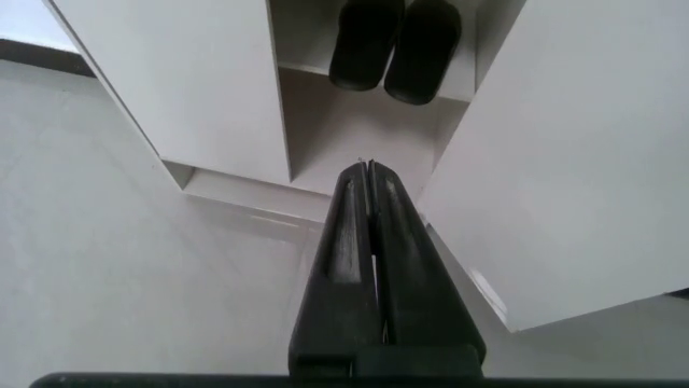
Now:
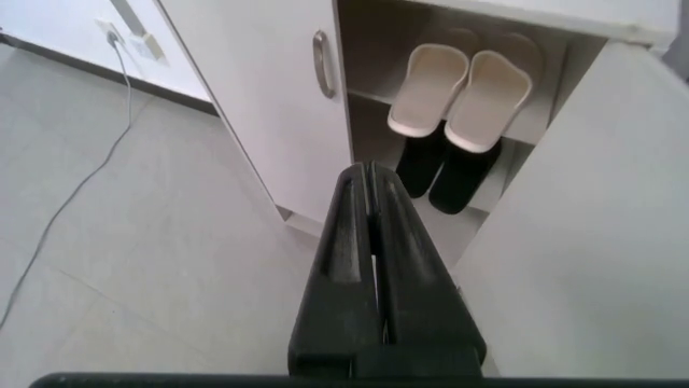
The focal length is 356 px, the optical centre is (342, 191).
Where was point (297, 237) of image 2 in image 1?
[201, 209]
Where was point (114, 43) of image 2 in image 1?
out of view
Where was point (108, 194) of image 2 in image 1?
out of view
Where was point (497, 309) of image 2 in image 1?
[497, 225]
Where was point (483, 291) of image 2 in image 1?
[470, 210]
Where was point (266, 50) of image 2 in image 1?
out of view
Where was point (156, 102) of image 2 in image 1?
out of view
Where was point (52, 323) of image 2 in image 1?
out of view
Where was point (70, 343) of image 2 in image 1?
out of view
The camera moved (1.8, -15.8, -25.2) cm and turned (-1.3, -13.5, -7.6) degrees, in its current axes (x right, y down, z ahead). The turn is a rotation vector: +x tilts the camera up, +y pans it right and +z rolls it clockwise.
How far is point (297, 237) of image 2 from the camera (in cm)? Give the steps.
Same point in image 1: (201, 209)
Lens distortion: small
Without the rotation = (201, 209) rotated by (1.3, 13.5, 7.6) degrees = (291, 188)
Disparity in y = 188 - 237 = -49 px
Pixels from centre = 188 - 191 = -3 px
Depth = (focal length × move down - pixels from centre × move ahead) / disparity = (356 × (-15.8) - (-3) × (-25.2)) / (-49) = (-5624.8 - 75.6) / (-49) = -5700.4 / (-49) = 116.3 cm
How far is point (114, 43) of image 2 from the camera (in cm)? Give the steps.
Same point in image 1: out of view, so can't triangulate
Depth ≈ 128.7 cm
